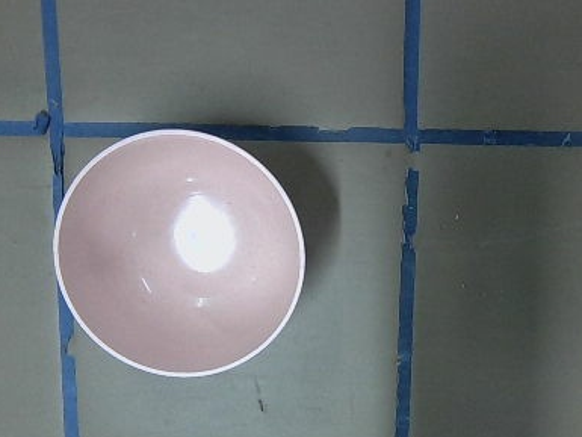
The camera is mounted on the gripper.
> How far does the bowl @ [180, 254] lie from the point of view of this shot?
48.8 centimetres
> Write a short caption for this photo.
An empty pink bowl with a white rim sits on a grey-green surface marked with blue tape.
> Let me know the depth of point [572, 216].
46.2 centimetres
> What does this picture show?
It shows a round, pale pink bowl seen from above, resting on a dull grey-green surface crossed by lines of blue tape.
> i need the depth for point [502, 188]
46.4 centimetres
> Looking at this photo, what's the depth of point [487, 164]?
46.4 centimetres
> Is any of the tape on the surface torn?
Yes, some of the tape has torn or ragged edges.
